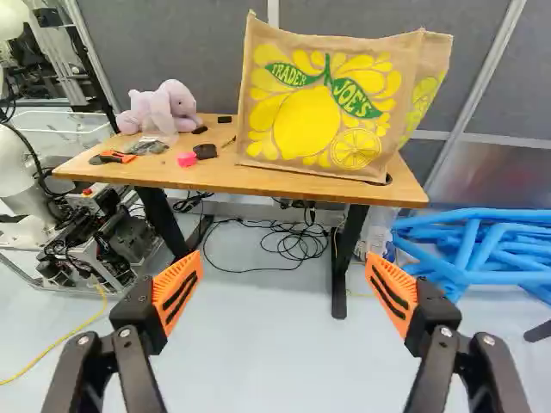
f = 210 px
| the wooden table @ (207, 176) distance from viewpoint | 56 cm. |
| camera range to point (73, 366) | 9 cm. |
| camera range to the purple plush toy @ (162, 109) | 70 cm. |
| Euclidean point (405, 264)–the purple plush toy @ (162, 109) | 134 cm. |
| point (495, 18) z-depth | 72 cm. |
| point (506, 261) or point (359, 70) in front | Point (359, 70). |
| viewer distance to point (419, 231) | 120 cm. |
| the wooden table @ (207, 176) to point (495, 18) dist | 122 cm. |
